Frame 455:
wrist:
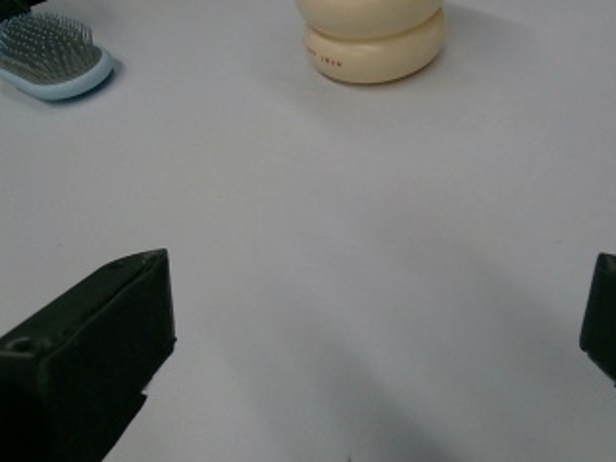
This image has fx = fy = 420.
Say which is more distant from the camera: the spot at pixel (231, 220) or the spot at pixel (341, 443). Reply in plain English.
Looks like the spot at pixel (231, 220).
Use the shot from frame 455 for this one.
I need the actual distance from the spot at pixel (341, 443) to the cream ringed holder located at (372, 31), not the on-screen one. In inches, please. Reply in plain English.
My estimate is 9.0 inches.
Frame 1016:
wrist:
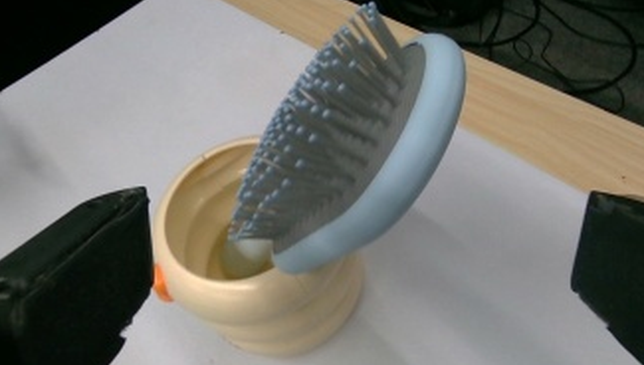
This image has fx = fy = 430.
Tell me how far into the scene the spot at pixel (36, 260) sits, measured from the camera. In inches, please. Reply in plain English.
Roughly 2.4 inches from the viewpoint.
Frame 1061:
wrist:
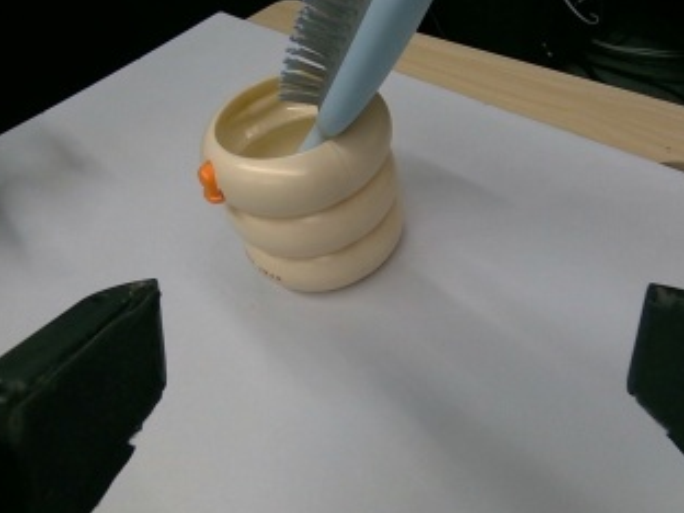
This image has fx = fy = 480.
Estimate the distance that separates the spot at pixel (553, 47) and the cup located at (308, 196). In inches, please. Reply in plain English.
I'd say 57.5 inches.
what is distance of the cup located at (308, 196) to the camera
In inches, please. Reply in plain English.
It's 9.0 inches away.
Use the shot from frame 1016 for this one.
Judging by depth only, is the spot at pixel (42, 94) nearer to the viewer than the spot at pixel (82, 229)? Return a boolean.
false
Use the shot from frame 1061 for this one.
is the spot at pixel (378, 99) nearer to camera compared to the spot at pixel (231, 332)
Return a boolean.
true
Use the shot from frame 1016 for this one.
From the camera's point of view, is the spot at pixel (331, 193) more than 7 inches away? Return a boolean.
false
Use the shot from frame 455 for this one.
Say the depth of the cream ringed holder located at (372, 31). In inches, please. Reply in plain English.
Approximately 10.0 inches.
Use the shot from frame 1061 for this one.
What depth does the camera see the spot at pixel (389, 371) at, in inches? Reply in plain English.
I'd estimate 9.9 inches.
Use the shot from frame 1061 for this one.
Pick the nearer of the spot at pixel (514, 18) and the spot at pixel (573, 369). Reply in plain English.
The spot at pixel (573, 369) is closest.
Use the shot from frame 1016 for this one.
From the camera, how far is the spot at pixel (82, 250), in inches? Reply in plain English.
It's about 2.5 inches away.
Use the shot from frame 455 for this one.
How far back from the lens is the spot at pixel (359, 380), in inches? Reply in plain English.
It's roughly 6.6 inches from the lens.
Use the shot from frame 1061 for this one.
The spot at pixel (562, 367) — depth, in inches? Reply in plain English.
Close to 9.2 inches.
